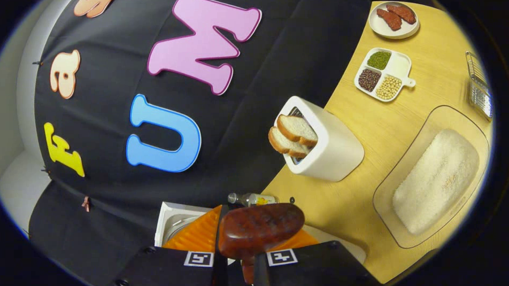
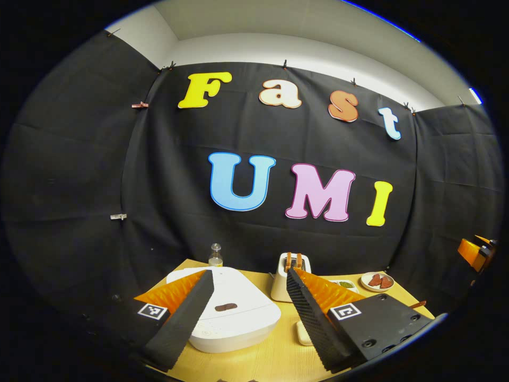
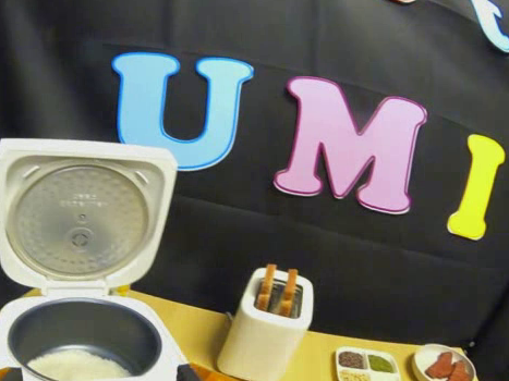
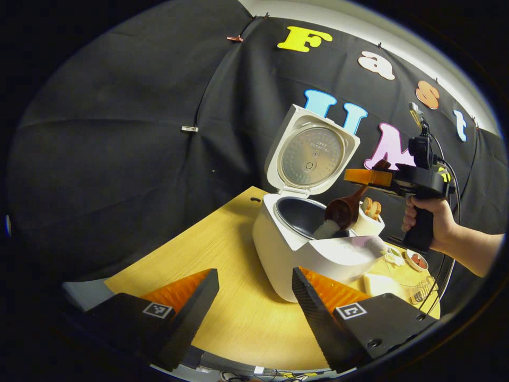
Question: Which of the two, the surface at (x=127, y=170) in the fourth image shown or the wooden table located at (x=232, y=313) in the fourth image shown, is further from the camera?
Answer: The surface at (x=127, y=170) in the fourth image shown

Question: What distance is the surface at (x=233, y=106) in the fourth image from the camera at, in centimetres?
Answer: About 76.4 cm

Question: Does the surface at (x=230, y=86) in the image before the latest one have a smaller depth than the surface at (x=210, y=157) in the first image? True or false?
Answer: False

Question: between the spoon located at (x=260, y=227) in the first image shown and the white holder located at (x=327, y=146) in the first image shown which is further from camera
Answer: The white holder

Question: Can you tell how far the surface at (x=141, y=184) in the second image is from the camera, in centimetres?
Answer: About 77.4 cm

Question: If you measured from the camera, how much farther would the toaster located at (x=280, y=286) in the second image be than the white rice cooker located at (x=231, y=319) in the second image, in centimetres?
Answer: About 26.0 cm

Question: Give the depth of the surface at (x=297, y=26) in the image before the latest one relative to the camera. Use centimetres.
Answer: About 74.7 cm

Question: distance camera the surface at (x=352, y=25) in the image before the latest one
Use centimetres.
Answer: About 75.1 cm

